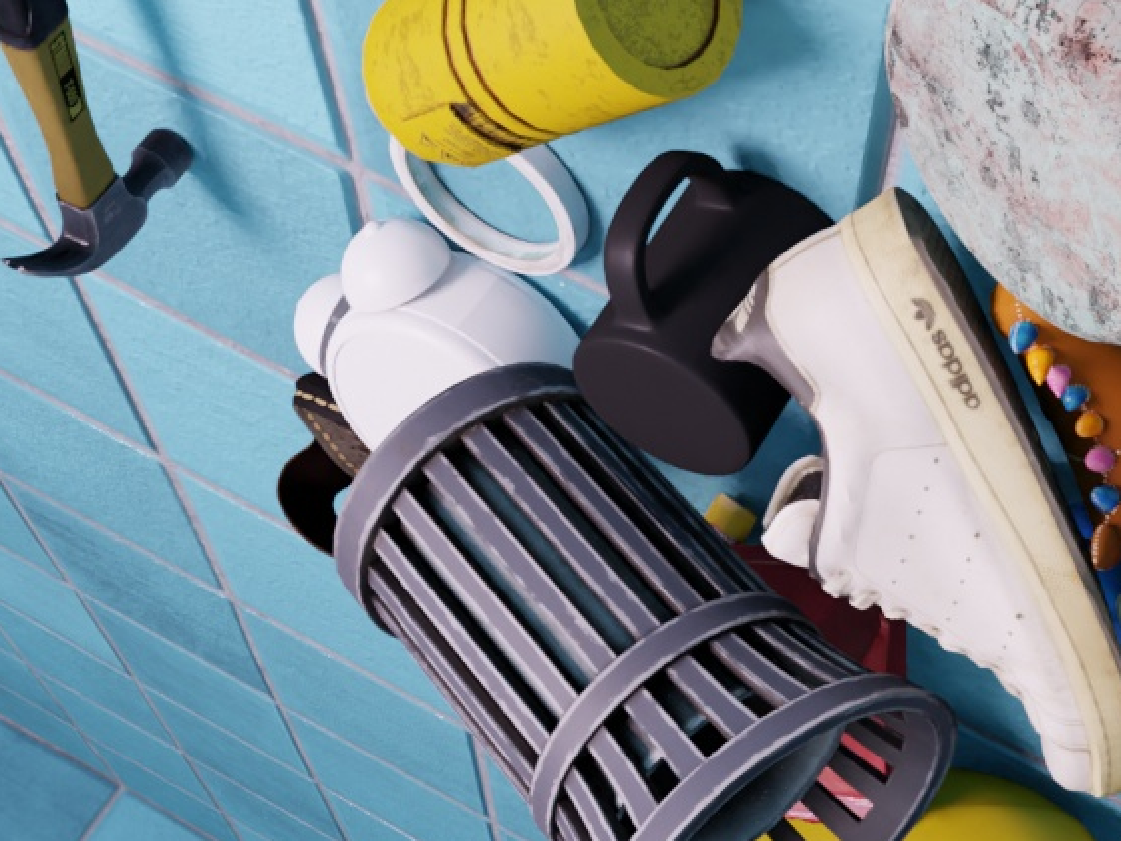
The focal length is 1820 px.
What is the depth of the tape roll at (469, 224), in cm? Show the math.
Opposite edges: (409, 197), (588, 201)
Real size ≈ 7.6 cm
Apparent size = sqrt((588 - 409)^2 + (201 - 197)^2) = 179 px
Depth = focal length * real size / apparent size = 1820 * 7.6 / 179 = 77.3 cm
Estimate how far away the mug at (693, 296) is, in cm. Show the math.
Opposite edges: (734, 169), (660, 460)
Real size ≈ 11.3 cm
Apparent size = sqrt((734 - 660)^2 + (460 - 169)^2) = 300 px
Depth = focal length * real size / apparent size = 1820 * 11.3 / 300 = 68.6 cm
